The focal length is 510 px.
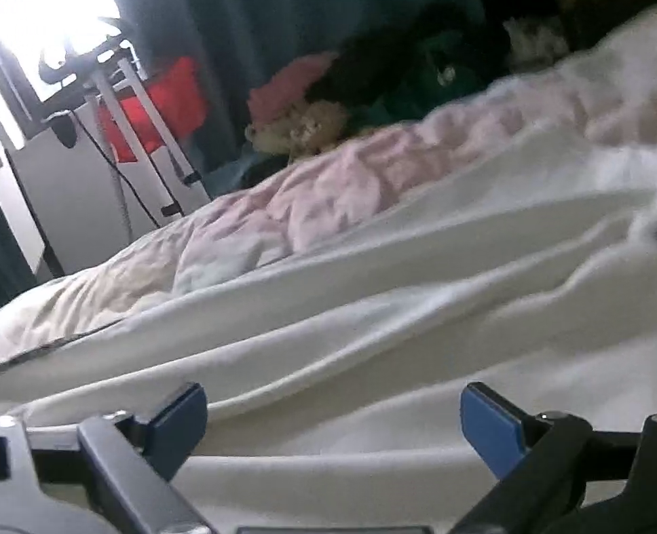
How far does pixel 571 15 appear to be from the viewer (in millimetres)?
1188

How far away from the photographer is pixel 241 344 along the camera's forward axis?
40.3cm

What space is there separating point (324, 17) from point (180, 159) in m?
0.642

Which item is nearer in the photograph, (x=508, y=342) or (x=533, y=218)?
(x=508, y=342)

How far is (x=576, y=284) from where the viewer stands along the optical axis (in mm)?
305

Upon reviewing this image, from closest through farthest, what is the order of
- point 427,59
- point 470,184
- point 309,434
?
point 309,434, point 470,184, point 427,59

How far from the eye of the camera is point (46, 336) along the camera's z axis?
600 millimetres

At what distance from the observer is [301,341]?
0.385 metres

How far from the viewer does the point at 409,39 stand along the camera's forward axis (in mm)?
1354

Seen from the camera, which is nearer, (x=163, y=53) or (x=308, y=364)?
(x=308, y=364)

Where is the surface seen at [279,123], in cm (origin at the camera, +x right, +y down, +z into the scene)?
(-13.6, -40.2, 136.7)

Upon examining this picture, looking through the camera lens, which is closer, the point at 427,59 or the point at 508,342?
the point at 508,342

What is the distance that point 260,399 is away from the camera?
0.355 metres

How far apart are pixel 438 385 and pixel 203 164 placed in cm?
129.5

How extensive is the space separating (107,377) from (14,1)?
1751 millimetres

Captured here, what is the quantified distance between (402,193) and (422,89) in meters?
0.742

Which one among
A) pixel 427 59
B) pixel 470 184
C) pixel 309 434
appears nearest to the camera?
pixel 309 434

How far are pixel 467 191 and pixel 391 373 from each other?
0.727ft

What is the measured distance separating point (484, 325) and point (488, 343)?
0.56 inches

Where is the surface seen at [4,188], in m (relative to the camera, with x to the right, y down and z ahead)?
(-0.827, -0.203, 1.087)

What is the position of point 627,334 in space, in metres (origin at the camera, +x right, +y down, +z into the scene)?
(0.180, 0.040, 0.265)

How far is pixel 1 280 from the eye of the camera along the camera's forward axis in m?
1.774

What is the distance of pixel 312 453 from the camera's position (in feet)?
1.034
